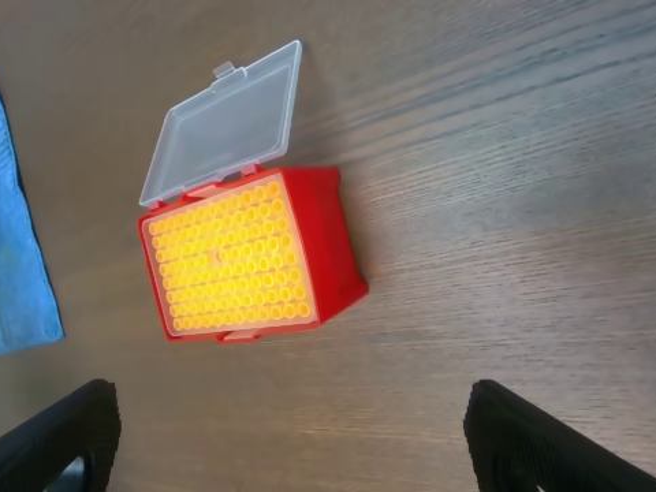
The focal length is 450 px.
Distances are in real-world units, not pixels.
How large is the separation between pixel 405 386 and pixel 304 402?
7.9cm

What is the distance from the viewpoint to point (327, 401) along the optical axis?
303 mm

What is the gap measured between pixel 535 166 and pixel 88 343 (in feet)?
1.42

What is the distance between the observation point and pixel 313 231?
0.23 m

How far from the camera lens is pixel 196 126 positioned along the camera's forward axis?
0.31 m

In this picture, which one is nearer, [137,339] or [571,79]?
[571,79]

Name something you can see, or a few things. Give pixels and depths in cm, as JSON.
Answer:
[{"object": "cloth", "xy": [0, 217], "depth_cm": 49.1}, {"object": "tip box", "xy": [246, 260], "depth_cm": 24.6}]

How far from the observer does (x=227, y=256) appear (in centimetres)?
25.0

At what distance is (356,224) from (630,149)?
136 millimetres

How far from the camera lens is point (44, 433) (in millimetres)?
72

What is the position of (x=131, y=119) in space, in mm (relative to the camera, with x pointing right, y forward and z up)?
(-162, 358, 105)

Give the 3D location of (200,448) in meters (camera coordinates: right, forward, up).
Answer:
(-0.111, 0.378, -0.176)

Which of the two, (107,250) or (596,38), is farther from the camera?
(107,250)

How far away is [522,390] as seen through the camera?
0.786ft

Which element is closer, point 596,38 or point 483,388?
point 483,388

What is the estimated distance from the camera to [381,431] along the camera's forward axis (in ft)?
0.94

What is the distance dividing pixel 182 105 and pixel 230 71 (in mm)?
46

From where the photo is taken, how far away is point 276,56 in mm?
274
